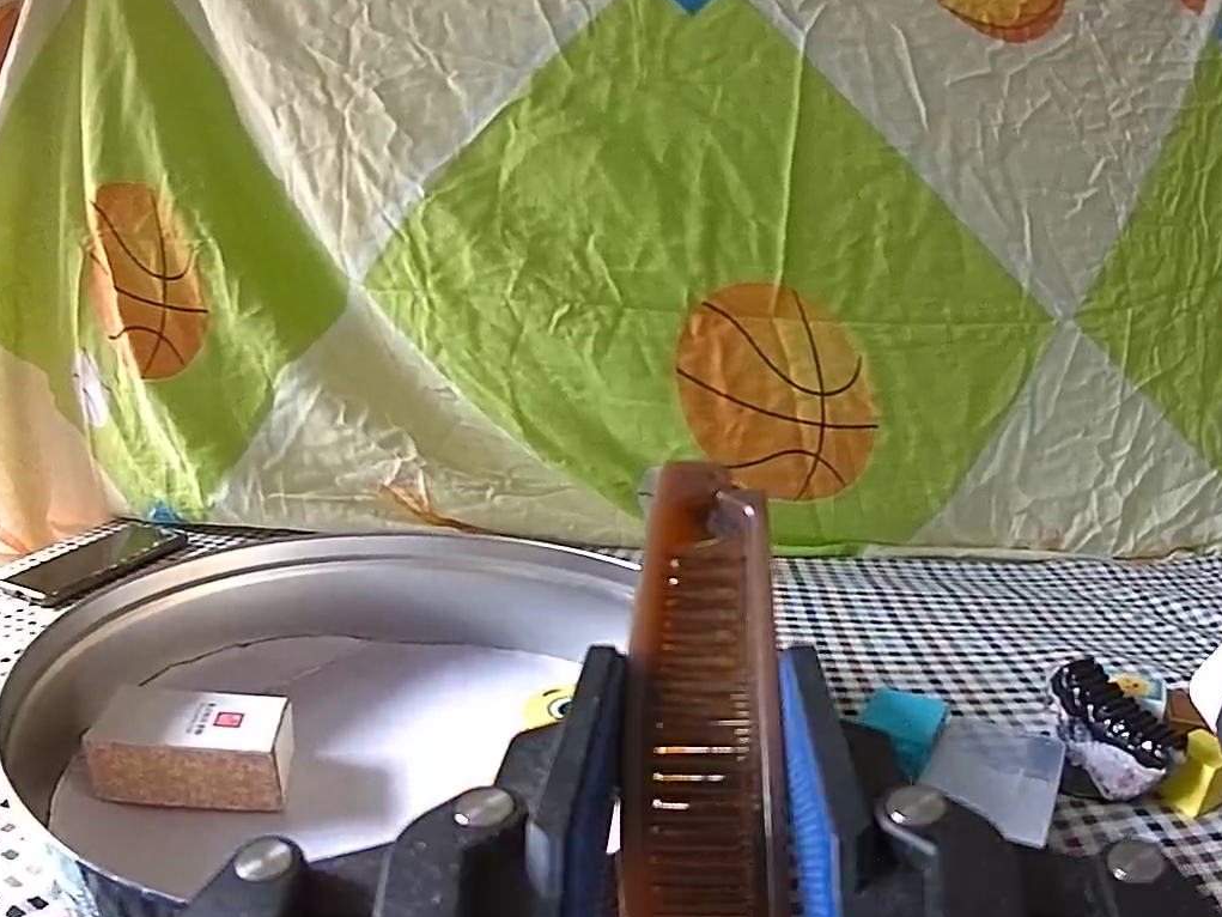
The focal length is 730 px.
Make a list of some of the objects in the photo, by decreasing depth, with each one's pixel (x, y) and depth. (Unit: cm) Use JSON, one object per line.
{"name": "black hair clip", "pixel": [1081, 687], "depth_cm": 26.8}
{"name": "teal block", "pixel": [913, 723], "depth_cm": 26.6}
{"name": "small white box", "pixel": [154, 746], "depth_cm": 18.4}

